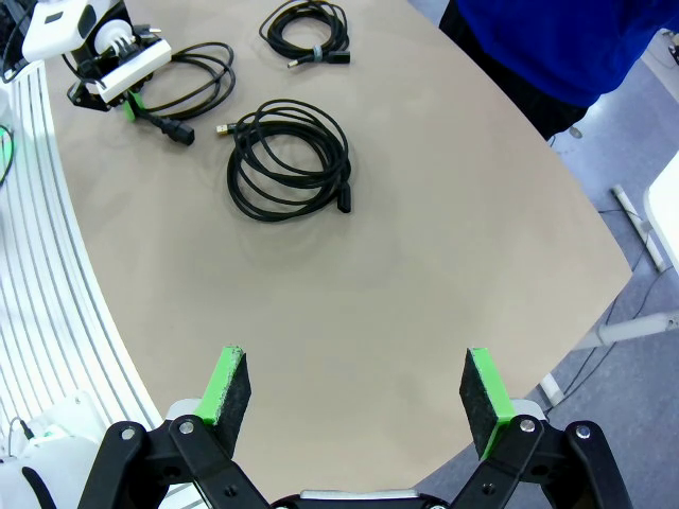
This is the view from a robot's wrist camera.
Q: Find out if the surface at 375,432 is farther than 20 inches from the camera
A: No
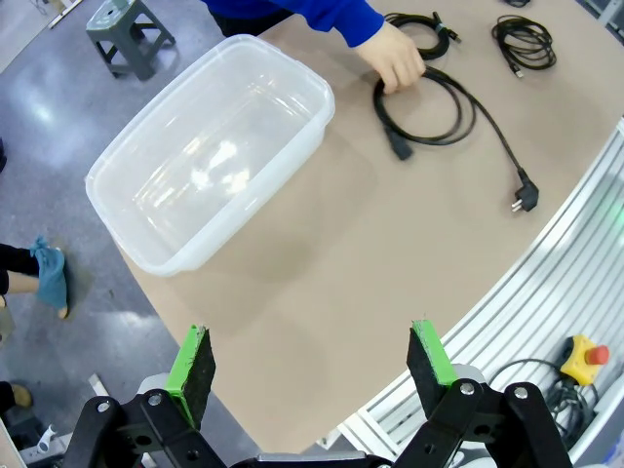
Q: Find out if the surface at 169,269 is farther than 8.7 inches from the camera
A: Yes
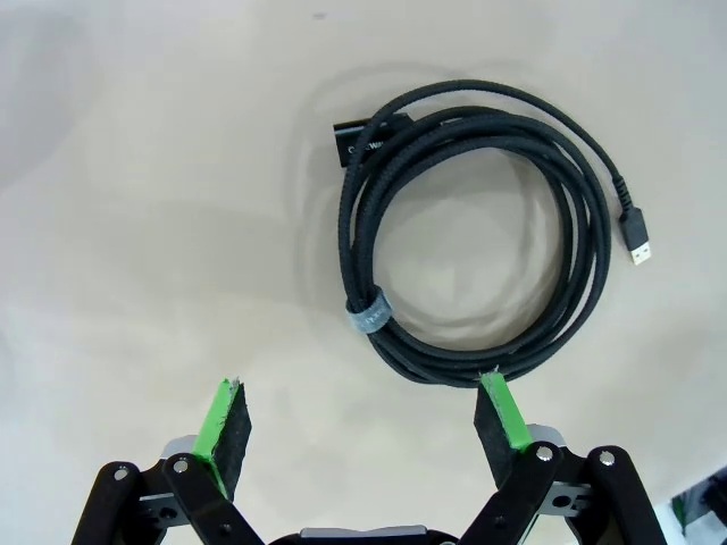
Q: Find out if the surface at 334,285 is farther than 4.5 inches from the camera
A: Yes
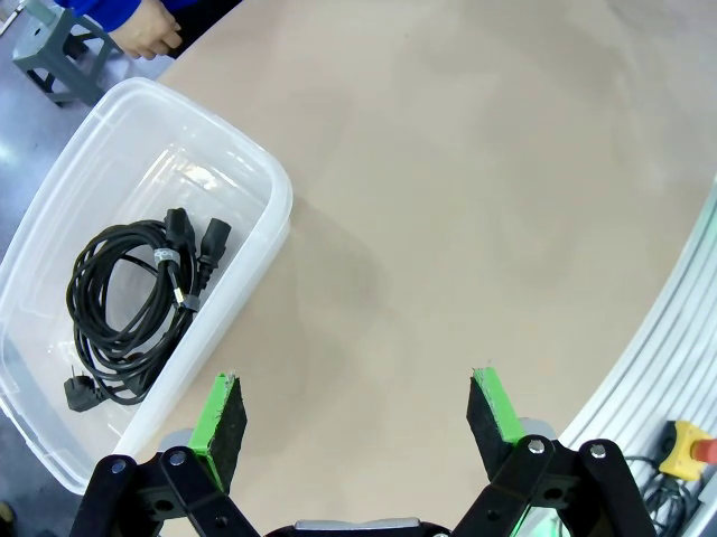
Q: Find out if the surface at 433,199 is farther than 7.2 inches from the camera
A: Yes
